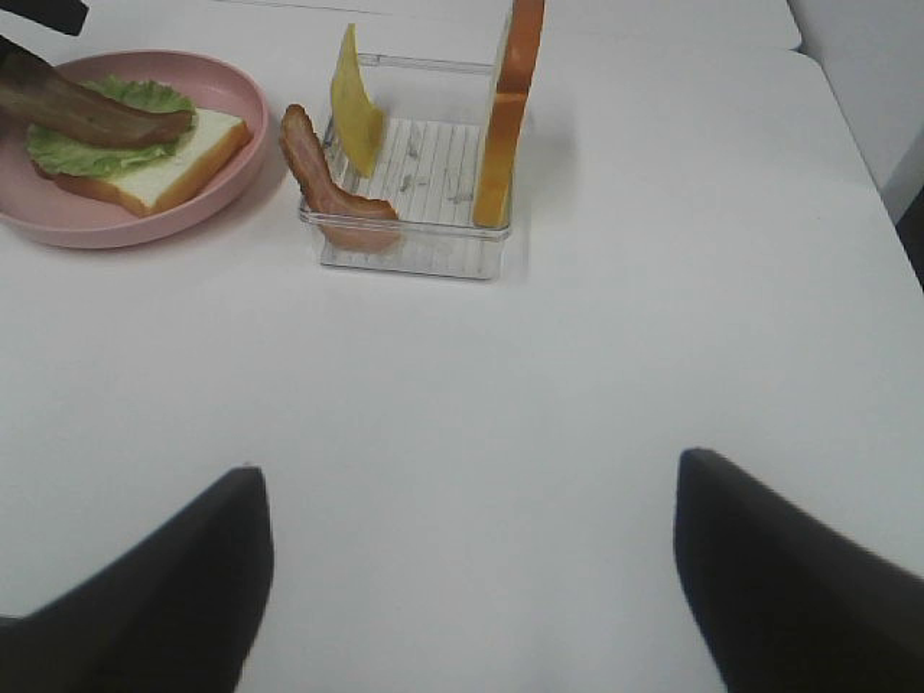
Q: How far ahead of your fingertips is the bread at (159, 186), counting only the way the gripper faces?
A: ~15 inches
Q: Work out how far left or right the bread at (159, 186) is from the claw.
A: left 8 inches
